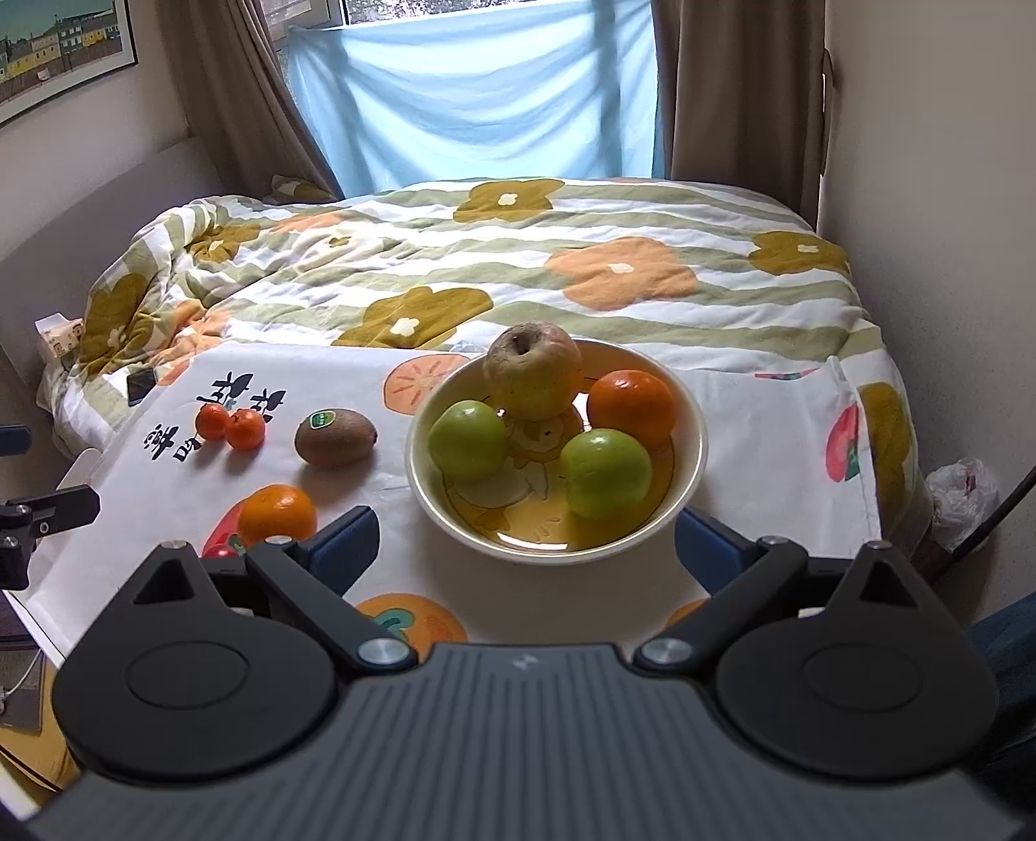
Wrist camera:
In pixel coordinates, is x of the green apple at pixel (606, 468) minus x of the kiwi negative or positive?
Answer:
positive
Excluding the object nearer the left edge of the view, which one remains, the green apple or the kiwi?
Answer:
the green apple
